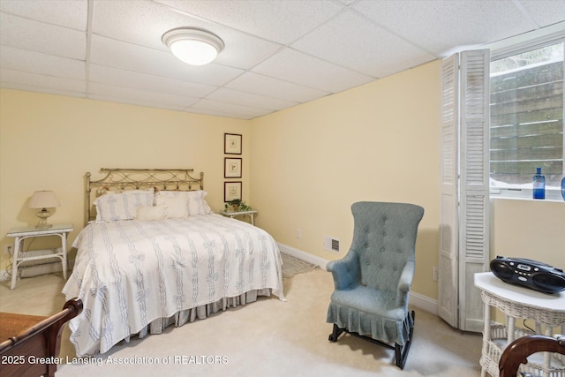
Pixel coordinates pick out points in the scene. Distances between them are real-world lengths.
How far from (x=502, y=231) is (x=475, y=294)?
1.82 ft

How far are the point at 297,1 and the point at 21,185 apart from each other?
13.3ft

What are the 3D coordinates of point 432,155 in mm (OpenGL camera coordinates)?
(1425, 311, -2559)

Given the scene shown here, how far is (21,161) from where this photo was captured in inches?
136

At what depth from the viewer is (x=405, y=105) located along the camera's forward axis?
2754 millimetres

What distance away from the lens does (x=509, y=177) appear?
2.26 meters

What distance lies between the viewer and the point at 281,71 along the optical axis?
9.07ft

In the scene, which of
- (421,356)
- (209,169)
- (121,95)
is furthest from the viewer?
(209,169)

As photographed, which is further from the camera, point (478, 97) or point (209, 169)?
point (209, 169)

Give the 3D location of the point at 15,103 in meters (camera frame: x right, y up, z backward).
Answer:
(-3.37, 1.07, -3.39)

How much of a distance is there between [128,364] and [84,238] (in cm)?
158

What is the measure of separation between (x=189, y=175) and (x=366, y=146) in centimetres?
305

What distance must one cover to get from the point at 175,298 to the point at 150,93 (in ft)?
8.54

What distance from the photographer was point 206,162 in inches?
191

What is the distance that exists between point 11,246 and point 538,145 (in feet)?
18.7

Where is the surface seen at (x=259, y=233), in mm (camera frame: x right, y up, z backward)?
(-246, -492, -2938)

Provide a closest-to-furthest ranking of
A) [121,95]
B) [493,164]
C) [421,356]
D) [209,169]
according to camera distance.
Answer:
[421,356] → [493,164] → [121,95] → [209,169]

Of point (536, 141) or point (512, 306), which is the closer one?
point (512, 306)

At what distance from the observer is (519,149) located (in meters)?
2.21

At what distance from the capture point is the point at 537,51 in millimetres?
2127

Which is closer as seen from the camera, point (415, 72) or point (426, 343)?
point (426, 343)

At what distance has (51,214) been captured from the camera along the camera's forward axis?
3633 millimetres

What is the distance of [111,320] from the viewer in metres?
2.01
